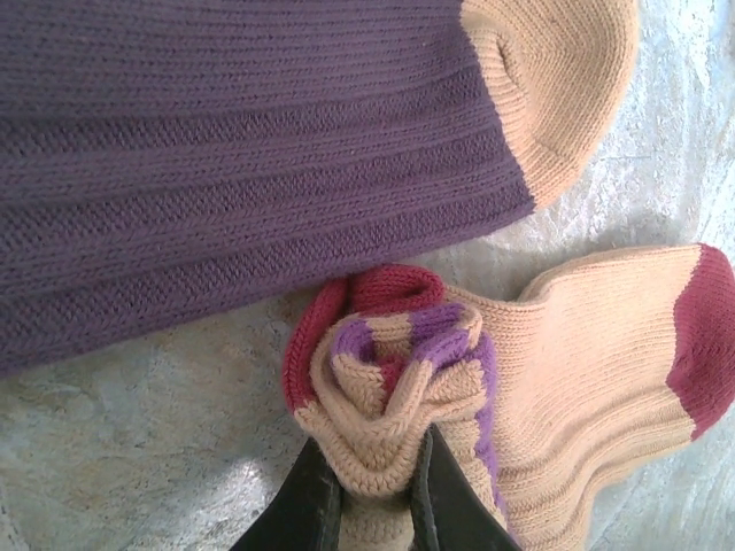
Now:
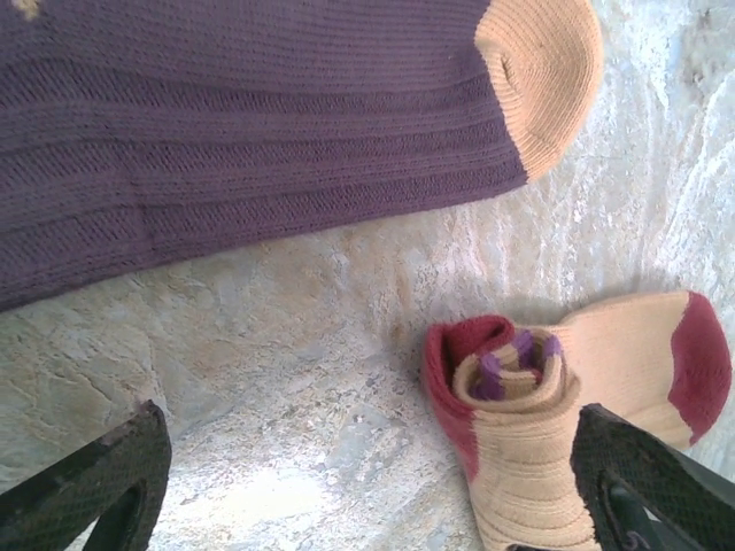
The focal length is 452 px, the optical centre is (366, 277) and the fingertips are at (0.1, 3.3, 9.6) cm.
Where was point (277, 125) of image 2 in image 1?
[159, 166]
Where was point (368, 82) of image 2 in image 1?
[302, 88]
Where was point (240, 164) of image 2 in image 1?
[103, 229]
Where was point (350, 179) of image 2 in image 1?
[278, 233]
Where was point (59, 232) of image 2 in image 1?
out of view
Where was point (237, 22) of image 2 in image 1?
[64, 14]
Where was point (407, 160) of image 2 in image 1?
[362, 197]
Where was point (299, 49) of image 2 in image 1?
[185, 50]
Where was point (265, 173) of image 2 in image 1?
[144, 240]
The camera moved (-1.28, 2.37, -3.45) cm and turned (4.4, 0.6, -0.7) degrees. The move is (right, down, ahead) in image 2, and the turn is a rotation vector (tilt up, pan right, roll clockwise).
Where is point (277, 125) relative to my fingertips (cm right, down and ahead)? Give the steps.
In image 1: (159, 166)
Lens distortion: small
Without the rotation = (159, 166) rotated by (-4.4, -0.6, 0.7) degrees = (158, 199)
Shift in x = 158 − 277 = -119 px
Pixels from centre = 158 − 366 = -208 px
Depth = (focal length × move right − pixels from centre × move ahead) ÷ shift = (452 × (-1.28) − (-208) × (-3.45)) ÷ (-119) = (-578.56 − 717.6) ÷ (-119) = -1296.16 ÷ (-119) = 10.9 cm
Right of the camera = (x − centre x) × depth ÷ focal length = (277 − 366) × 10.9 ÷ 452 = -2.1 cm
Down from the camera = (y − centre y) × depth ÷ focal length = (125 − 277) × 10.9 ÷ 452 = -3.7 cm
From the fingertips = (right, down, depth) − fingertips = (-2.1, -3.7, 10.9) − (0.1, 3.3, 9.6) = (-2.2, -7.0, 1.3) cm
Between the fingers? no
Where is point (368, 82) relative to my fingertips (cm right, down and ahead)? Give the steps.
In image 1: (302, 88)
Lens distortion: small
Without the rotation = (302, 88) rotated by (-4.4, -0.6, 0.7) degrees = (301, 127)
Shift in x = 301 − 368 = -67 px
Pixels from centre = 301 − 366 = -65 px
Depth = (focal length × move right − pixels from centre × move ahead) ÷ shift = (452 × (-1.28) − (-65) × (-3.45)) ÷ (-67) = (-578.56 − 224.25) ÷ (-67) = -802.81 ÷ (-67) = 12.0 cm
Right of the camera = (x − centre x) × depth ÷ focal length = (368 − 366) × 12.0 ÷ 452 = 0.1 cm
Down from the camera = (y − centre y) × depth ÷ focal length = (82 − 277) × 12.0 ÷ 452 = -5.2 cm
From the fingertips = (right, down, depth) − fingertips = (0.1, -5.2, 12.0) − (0.1, 3.3, 9.6) = (0.0, -8.5, 2.4) cm
Between the fingers? no
